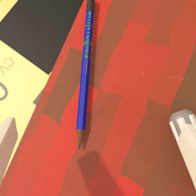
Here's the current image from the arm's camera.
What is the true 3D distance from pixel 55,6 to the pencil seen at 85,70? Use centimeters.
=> Around 7.5 cm.
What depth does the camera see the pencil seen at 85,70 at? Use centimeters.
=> Around 18.3 cm.
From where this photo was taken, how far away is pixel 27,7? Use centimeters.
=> Around 21.4 cm.
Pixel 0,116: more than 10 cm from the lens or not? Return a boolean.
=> True
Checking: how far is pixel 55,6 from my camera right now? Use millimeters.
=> Around 210 mm.
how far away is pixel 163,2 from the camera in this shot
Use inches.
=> Around 7.6 in.
